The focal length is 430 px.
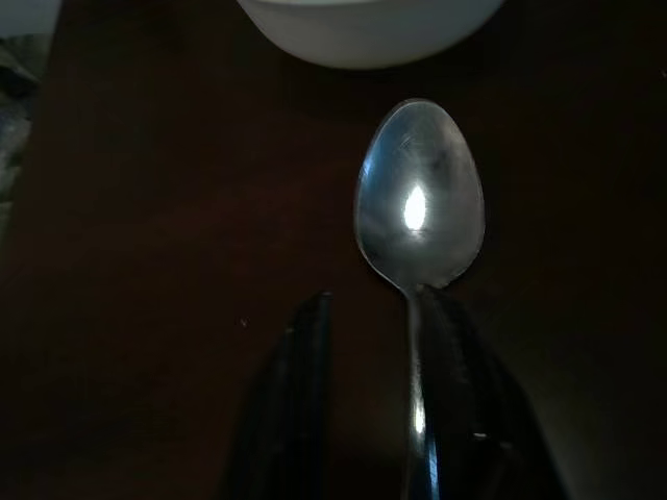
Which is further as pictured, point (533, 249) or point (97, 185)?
point (97, 185)

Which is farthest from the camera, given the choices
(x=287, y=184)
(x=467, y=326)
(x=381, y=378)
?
(x=287, y=184)

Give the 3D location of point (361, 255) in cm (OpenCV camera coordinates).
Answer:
(0.8, 0.3, 15.4)

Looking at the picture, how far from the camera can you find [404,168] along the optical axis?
13.4cm

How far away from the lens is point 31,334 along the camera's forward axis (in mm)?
176

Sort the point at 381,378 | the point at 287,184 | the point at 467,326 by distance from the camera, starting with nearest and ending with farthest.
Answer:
the point at 467,326 → the point at 381,378 → the point at 287,184

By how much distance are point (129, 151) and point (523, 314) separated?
193 millimetres

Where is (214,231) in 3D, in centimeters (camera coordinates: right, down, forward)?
(-5.1, -0.7, 17.5)

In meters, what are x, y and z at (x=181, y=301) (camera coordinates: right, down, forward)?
(-0.061, 0.021, 0.165)

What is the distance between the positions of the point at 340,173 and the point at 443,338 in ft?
0.342

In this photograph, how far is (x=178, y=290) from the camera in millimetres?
168

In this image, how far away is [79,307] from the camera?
0.176 metres

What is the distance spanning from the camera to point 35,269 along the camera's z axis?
0.191m

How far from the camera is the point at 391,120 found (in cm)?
14.0

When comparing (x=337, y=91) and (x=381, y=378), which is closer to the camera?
(x=381, y=378)

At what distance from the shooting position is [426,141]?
0.134 m

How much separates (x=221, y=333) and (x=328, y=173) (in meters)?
0.075

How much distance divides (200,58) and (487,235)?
0.594 ft

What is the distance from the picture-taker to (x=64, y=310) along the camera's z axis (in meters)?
0.177

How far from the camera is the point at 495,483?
0.214 feet

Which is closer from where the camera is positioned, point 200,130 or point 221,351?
point 221,351

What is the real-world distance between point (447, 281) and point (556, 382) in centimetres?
4.4

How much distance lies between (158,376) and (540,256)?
14.0cm
